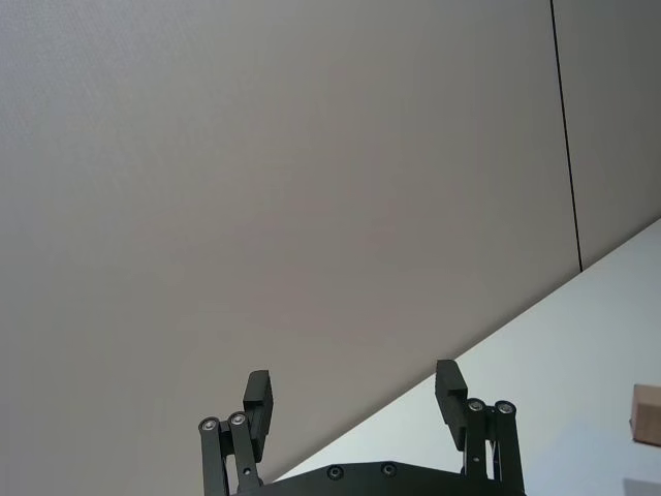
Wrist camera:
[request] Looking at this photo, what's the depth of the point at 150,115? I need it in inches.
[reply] Approximately 10.8 in.
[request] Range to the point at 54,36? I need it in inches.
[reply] I'd estimate 9.5 in.
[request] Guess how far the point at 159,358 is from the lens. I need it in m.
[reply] Looks like 0.296 m.
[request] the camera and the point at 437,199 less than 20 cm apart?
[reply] No
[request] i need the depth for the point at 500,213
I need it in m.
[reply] Somewhere near 0.467 m.
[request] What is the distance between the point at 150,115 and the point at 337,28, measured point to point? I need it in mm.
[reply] I'd say 169 mm.
